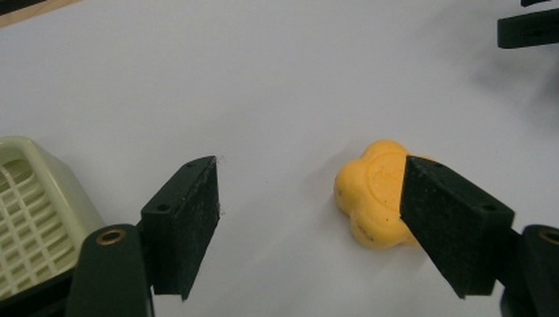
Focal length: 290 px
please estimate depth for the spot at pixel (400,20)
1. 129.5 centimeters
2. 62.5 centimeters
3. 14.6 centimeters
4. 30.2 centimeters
4
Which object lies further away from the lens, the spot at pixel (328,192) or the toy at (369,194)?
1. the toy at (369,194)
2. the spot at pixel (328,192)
2
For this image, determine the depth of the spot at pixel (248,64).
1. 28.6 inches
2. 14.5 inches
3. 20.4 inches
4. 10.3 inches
4
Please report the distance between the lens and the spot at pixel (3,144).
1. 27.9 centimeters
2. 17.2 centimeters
2
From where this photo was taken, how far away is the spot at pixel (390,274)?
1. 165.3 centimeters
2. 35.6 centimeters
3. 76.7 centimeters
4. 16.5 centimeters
4
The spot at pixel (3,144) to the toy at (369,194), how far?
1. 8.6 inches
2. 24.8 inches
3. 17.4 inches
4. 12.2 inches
1
